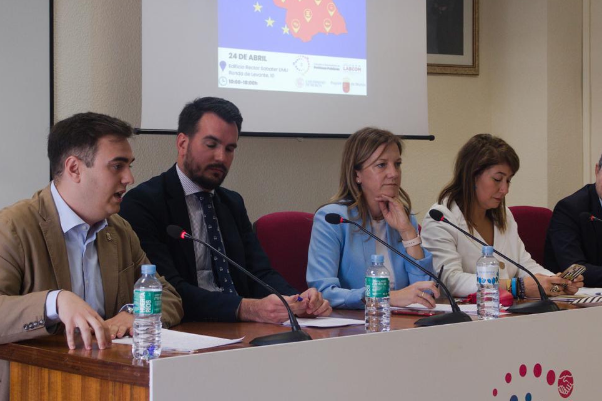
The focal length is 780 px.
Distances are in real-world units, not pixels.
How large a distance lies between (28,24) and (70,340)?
2.03 meters

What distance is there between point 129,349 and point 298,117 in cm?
222

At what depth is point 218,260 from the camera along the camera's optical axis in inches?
104

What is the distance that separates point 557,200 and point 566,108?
1.76 ft

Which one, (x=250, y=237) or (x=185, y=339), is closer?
(x=185, y=339)

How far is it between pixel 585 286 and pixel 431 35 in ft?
6.03

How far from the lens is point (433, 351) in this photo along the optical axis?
177 cm

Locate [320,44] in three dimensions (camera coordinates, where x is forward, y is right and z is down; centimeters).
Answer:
(377, 9, -75)

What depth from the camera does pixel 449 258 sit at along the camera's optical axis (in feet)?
9.67

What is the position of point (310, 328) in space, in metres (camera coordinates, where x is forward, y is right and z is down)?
(2.01, 0.02, 0.33)

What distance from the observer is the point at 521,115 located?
15.2ft

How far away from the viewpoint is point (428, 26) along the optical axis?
4.52 m

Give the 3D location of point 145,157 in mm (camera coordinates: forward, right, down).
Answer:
(3574, -710, -198)

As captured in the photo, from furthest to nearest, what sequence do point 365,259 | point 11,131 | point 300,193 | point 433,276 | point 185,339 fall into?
point 300,193 → point 11,131 → point 365,259 → point 433,276 → point 185,339

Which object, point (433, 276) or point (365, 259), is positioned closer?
point (433, 276)

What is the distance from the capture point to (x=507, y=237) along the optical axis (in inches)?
126

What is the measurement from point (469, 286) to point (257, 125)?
4.33ft

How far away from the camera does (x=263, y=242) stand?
3.05m

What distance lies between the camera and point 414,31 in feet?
13.2

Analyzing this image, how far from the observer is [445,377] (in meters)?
1.78

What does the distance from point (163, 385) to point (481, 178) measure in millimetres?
2018

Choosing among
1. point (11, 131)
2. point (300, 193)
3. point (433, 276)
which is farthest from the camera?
point (300, 193)

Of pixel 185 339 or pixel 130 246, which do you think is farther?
pixel 130 246
